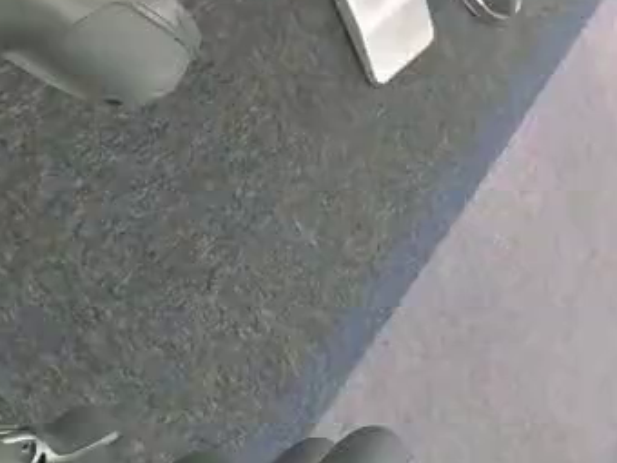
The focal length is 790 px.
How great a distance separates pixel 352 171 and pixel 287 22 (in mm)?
331

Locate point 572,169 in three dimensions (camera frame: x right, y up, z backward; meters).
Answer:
(0.788, 0.185, -2.509)

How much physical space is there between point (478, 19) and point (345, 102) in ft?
2.193

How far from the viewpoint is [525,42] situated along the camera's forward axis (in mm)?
2357

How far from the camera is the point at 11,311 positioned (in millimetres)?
1034

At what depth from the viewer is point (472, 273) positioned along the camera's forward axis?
1.990 metres

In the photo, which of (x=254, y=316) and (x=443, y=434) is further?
(x=443, y=434)

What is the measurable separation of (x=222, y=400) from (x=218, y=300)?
169 millimetres

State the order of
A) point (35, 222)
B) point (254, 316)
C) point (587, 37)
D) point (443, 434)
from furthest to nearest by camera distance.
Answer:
point (587, 37) > point (443, 434) > point (254, 316) > point (35, 222)

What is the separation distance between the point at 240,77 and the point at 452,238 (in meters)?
0.745

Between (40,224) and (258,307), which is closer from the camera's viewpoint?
(40,224)

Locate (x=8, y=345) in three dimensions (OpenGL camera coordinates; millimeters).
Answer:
(-410, -156, -1025)

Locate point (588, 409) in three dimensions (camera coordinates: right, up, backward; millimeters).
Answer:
(820, -530, -2436)

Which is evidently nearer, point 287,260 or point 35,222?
point 35,222

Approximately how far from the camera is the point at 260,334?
4.609ft

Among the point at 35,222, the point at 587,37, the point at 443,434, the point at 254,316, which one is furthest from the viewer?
the point at 587,37

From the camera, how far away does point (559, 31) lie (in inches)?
100.02

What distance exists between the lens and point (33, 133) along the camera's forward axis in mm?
1092

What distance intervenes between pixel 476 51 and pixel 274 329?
1.068 m

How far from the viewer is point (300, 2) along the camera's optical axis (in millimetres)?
1594

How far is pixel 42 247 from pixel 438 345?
1.042 meters

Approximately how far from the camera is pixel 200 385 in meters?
1.282

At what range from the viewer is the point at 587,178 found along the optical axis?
8.469 ft
